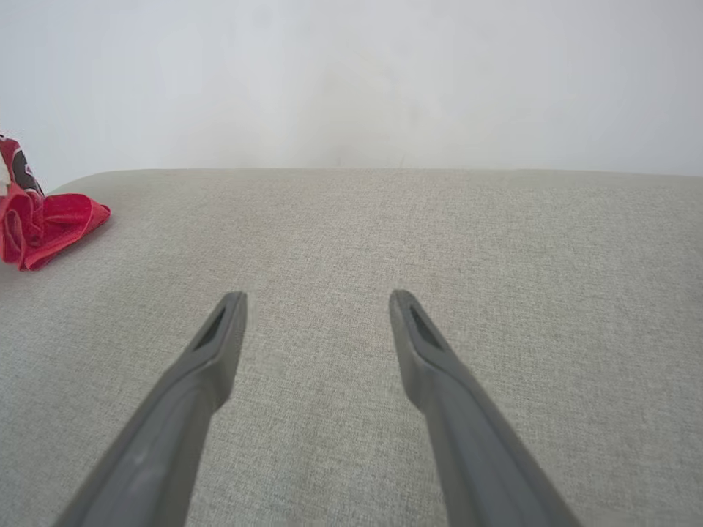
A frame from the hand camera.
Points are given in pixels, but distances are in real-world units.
the point at (628, 301) to the point at (436, 410) dist	0.190 m
viewer distance to the point at (242, 36)	0.492 m
the point at (608, 372) depth (from camera)	0.175 m
